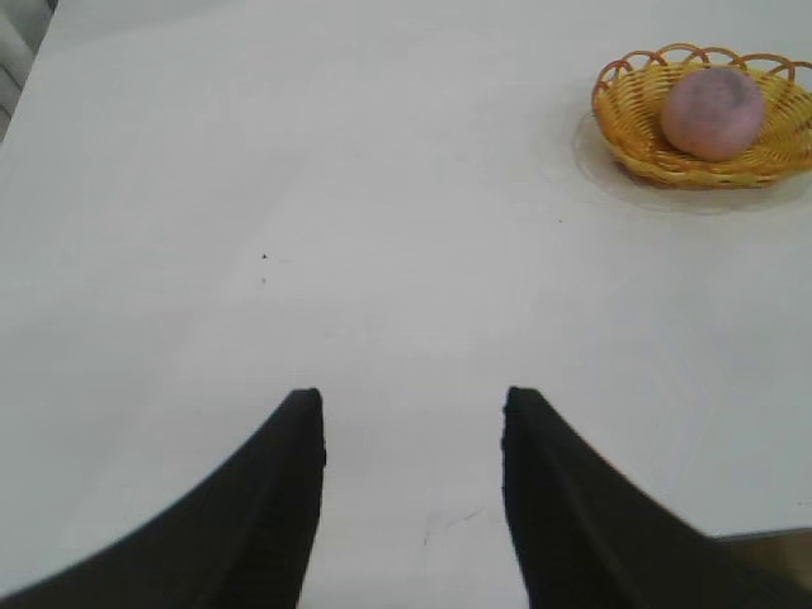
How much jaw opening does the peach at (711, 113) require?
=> About 6.3 cm.
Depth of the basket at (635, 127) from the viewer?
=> About 46.3 cm.
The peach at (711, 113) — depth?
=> About 42.3 cm.
